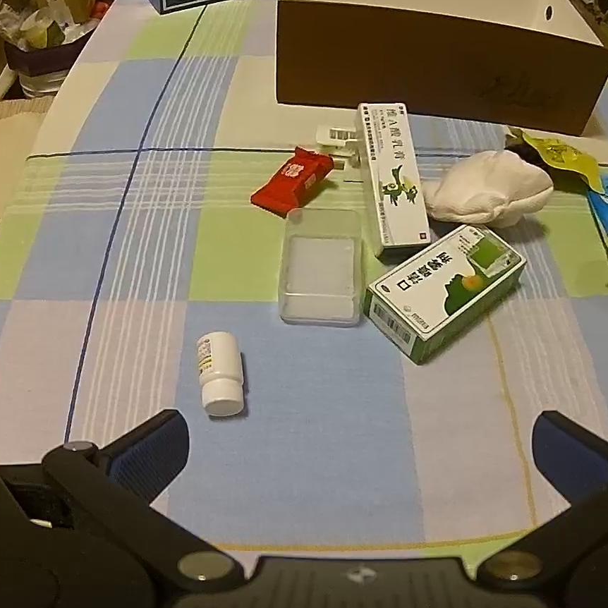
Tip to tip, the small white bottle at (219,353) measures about 2 inches.
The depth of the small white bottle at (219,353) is 12 inches.
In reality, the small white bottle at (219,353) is 1 inch wide.
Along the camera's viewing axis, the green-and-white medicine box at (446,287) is 14 inches out.
